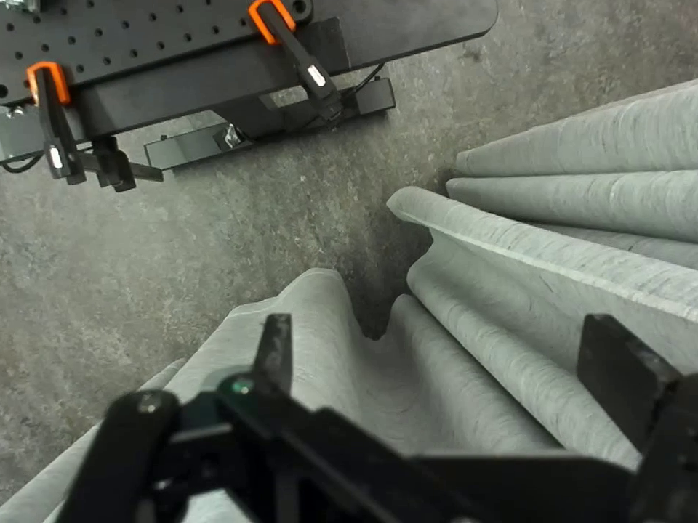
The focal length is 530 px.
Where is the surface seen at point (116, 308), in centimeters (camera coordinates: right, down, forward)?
(-63.2, 12.8, 142.9)

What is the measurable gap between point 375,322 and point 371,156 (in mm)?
435

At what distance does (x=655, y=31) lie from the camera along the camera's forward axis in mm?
1339

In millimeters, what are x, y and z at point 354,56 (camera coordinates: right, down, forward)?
(5, -185, 481)

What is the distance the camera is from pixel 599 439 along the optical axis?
0.300m

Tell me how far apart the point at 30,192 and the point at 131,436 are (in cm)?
155.3

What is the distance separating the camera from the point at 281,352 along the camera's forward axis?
132 mm

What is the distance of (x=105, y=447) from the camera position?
0.094 m

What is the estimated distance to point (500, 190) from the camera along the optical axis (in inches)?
35.98

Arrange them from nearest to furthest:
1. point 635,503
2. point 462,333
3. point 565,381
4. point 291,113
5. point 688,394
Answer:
point 635,503
point 688,394
point 565,381
point 462,333
point 291,113

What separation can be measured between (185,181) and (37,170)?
0.402 m

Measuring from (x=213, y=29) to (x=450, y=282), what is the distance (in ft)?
1.950

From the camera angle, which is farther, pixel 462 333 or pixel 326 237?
pixel 326 237

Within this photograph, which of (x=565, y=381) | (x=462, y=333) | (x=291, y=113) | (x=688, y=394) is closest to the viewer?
(x=688, y=394)

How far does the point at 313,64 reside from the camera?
0.444 m

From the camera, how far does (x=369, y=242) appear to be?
4.573 feet

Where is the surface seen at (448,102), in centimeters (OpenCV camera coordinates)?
(25.1, -40.1, 135.7)

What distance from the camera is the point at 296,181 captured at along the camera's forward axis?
1.381 meters

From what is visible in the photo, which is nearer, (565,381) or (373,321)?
(565,381)

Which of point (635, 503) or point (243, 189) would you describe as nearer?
point (635, 503)

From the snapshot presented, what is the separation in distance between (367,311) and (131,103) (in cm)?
100.0

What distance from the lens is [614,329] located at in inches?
5.72

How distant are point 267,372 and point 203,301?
1.351m
